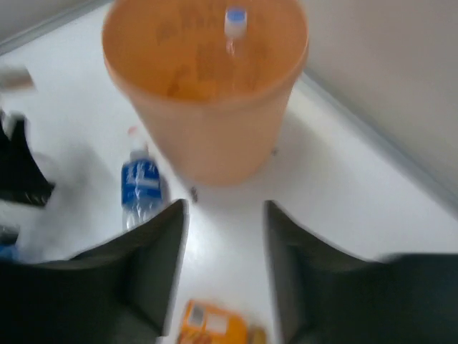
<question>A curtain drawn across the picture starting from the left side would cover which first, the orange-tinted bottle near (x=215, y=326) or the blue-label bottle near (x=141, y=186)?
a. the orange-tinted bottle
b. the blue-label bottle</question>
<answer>b</answer>
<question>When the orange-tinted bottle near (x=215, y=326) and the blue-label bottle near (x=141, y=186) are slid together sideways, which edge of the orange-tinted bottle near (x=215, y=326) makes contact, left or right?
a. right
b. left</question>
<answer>b</answer>
